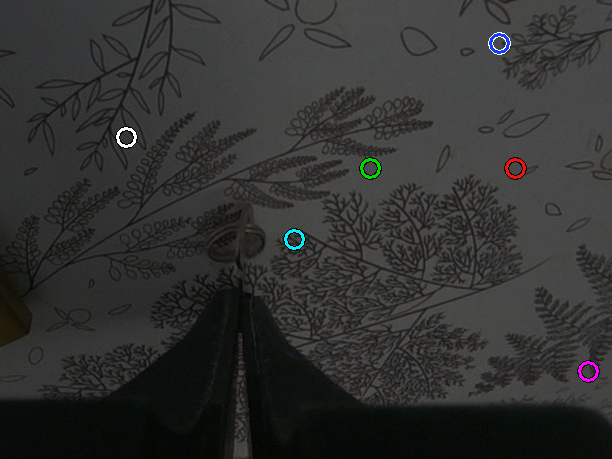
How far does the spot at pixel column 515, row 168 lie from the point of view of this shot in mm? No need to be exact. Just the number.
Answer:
147
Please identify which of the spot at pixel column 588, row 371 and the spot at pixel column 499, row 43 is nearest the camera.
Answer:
spot at pixel column 499, row 43
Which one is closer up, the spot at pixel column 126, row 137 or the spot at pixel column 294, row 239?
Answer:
spot at pixel column 126, row 137
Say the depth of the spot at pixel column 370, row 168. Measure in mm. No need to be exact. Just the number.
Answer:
135
